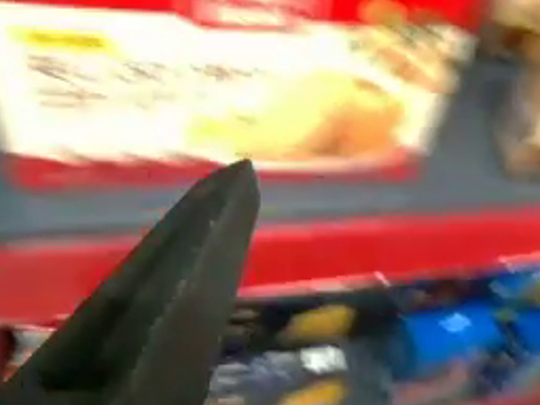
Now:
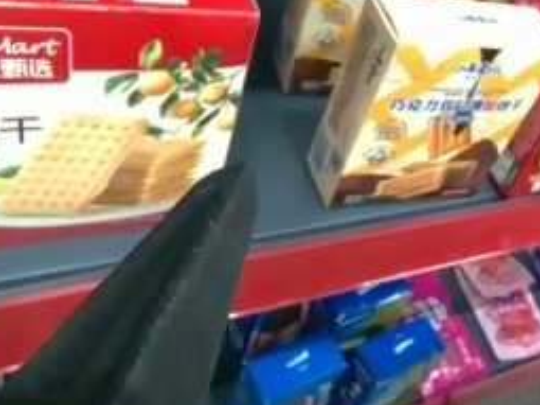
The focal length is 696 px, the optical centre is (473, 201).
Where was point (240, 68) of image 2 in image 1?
[457, 32]
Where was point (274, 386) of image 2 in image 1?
[428, 344]
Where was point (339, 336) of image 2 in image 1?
[499, 305]
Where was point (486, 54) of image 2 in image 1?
out of view
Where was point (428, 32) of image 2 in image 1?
out of view
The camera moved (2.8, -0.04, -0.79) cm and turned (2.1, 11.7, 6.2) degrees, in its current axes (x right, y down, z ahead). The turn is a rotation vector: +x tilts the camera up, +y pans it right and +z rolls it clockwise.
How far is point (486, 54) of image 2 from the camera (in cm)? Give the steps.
Same point in image 1: out of view, so can't triangulate
Depth ≈ 39.6 cm
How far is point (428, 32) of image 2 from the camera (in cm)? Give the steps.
Same point in image 1: out of view, so can't triangulate
Depth ≈ 37.7 cm
